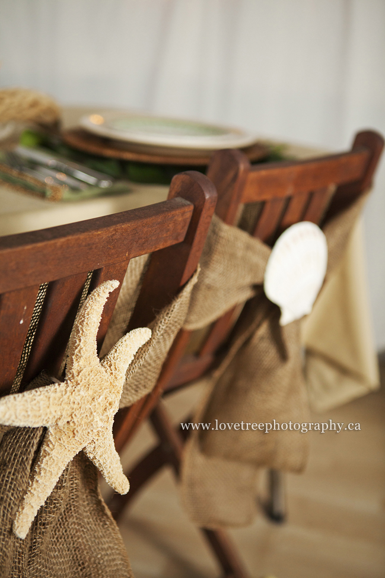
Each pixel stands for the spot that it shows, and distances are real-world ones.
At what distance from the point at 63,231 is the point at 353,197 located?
642 millimetres

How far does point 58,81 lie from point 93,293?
73.4 inches

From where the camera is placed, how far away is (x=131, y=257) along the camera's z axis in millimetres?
457

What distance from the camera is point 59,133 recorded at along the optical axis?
952 millimetres

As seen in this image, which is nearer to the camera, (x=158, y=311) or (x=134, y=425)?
(x=158, y=311)

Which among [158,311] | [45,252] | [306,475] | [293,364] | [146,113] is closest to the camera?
[45,252]

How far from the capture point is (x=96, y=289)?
445 millimetres

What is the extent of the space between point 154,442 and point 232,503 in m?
0.59

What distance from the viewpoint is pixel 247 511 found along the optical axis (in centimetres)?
99

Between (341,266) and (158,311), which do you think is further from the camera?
(341,266)

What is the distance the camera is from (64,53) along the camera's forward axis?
6.51ft

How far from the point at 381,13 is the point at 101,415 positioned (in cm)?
169

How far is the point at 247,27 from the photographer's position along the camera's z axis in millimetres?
1743

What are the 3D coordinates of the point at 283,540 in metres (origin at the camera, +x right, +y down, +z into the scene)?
(0.23, 0.63, 1.23)

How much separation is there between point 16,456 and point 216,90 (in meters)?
1.69

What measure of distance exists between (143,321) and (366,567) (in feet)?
3.15

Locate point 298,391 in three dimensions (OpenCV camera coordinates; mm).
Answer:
(211, 205, 979)

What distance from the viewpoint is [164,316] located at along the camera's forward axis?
20.9 inches

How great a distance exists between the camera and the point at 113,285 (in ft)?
1.48

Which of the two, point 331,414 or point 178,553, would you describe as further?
point 331,414

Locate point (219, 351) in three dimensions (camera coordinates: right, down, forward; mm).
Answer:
(55, 124, 984)

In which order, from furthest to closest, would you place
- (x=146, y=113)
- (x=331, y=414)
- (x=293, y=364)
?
1. (x=331, y=414)
2. (x=146, y=113)
3. (x=293, y=364)

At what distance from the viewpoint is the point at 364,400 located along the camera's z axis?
5.84ft
